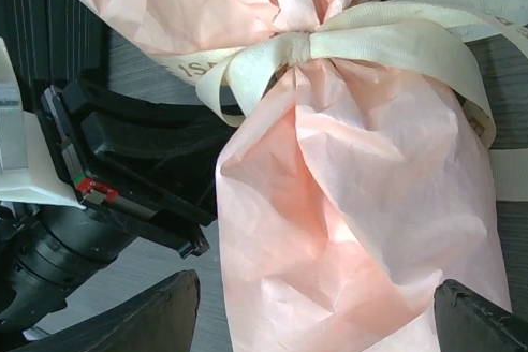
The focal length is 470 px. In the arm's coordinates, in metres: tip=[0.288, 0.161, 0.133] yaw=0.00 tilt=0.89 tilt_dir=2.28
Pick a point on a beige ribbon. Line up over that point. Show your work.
Beige ribbon: at (405, 33)
Going straight down, the gripper lands at: (464, 220)
Offset right in the picture ≈ -0.009 m
Offset up in the picture ≈ 0.084 m
Picture right, in the arm's axes = (cos(yaw), sin(yaw)) = (cos(0.00), sin(0.00)) = (1.000, 0.000)
Picture up, in the arm's axes = (-sin(yaw), cos(yaw)) = (0.000, 1.000)
Move = offset right × picture right + offset up × picture up = -0.009 × (1.000, 0.000) + 0.084 × (0.000, 1.000) = (-0.009, 0.084) m
Target = tip + move = (0.288, 0.161) + (-0.009, 0.084) = (0.279, 0.245) m
Length of the move = √((-0.009)² + 0.084²) = 0.084 m
Lined up before moving (within 0.02 m)? 0.084 ≥ 0.02, so no
